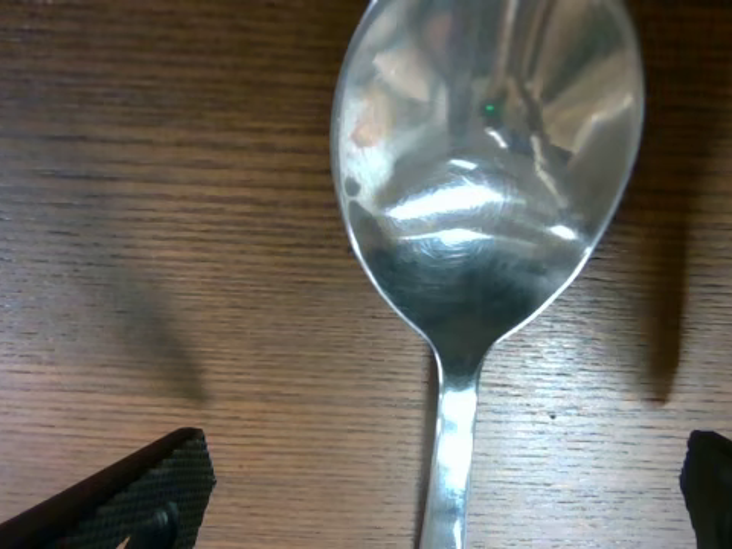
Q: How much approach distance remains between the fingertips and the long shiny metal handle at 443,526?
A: 0.9 centimeters.
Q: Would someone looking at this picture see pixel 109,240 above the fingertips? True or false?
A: True.
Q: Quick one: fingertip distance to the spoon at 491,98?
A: 6.5 centimeters.
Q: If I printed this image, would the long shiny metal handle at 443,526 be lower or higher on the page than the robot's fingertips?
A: Lower.
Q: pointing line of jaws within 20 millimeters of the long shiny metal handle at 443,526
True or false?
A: False.
